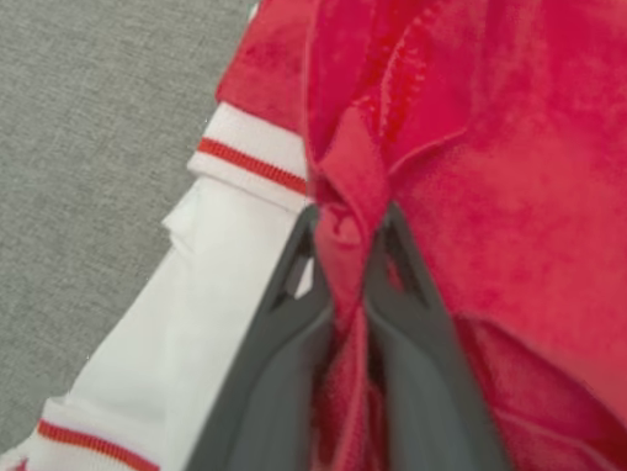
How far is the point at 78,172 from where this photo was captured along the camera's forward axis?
175mm

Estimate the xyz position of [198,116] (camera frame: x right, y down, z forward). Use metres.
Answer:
(-0.033, -0.034, 0.172)

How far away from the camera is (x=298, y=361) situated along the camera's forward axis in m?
0.074

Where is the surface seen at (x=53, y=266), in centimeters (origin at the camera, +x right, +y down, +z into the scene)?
(-7.2, 0.8, 17.0)

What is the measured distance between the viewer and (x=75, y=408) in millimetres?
144

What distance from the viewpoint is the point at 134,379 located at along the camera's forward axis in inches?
5.50

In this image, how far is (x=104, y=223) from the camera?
169mm

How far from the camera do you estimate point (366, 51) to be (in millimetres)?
116

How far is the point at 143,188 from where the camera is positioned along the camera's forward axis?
169 millimetres

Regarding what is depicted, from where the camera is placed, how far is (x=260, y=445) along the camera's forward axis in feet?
0.213

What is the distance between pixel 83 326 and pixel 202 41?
0.088m

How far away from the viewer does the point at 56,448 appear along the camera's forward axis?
14.3cm

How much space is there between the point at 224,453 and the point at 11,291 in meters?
0.131

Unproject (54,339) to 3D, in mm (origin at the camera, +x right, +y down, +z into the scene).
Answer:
(-68, 27, 165)
